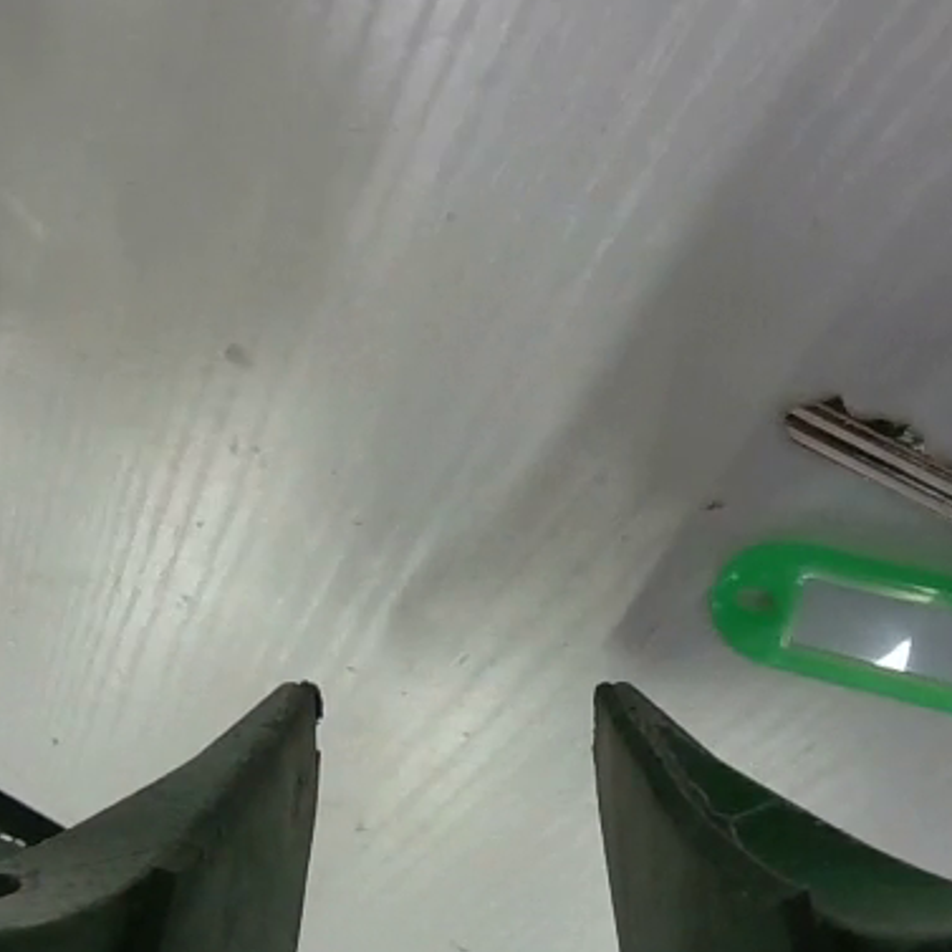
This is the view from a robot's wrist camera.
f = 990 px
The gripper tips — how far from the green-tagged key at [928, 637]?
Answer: Estimated at 2.6 inches.
